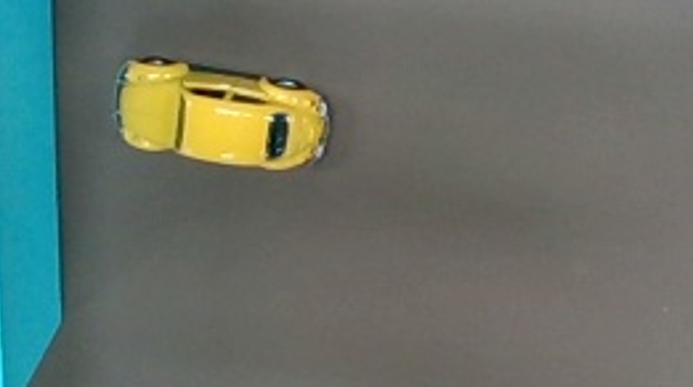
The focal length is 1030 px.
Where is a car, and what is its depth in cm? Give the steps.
Pixel: (221, 115)
Opposite edges: (118, 99), (328, 135)
Size in pixels = √((328 - 118)² + (135 - 99)²) = 213 px
Real size ≈ 10.9 cm
Depth = focal length · real size / size in pixels = 1030 · 10.9 / 213 = 52.7 cm
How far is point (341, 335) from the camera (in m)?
0.60
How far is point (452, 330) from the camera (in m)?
0.60
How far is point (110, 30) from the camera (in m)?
0.54
